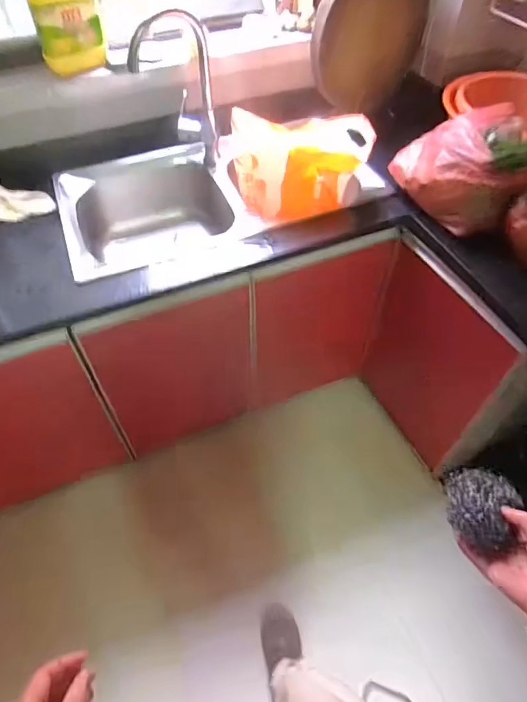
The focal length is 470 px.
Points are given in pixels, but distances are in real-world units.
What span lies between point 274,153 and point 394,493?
107.7 centimetres

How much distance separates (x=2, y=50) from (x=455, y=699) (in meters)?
1.721

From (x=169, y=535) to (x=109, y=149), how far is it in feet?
3.411

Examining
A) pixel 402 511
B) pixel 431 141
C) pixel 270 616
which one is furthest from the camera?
pixel 402 511

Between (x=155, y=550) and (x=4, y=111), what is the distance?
3.975 feet

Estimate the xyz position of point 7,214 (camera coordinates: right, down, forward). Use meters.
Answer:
(-0.588, -0.314, 1.029)

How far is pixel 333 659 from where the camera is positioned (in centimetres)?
120.2

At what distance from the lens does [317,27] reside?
1.034 m

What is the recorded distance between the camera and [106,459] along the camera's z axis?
131.9cm

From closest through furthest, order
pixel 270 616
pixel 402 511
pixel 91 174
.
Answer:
pixel 91 174 → pixel 270 616 → pixel 402 511

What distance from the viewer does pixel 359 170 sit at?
44.93 inches

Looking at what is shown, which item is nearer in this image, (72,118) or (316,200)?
(316,200)

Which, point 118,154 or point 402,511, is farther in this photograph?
point 402,511

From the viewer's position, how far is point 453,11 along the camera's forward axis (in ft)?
3.722

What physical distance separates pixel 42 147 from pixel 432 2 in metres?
1.087

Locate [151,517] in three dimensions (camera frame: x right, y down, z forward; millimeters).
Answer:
(-308, 451, 1323)

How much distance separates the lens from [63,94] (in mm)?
1168

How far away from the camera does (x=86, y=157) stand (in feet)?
3.716

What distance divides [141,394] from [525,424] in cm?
94.1

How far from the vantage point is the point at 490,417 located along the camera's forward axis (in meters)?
1.104

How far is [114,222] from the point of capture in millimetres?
1239

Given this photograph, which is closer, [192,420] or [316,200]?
[316,200]

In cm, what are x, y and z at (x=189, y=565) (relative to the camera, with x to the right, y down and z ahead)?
(-20.1, 57.0, 131.3)
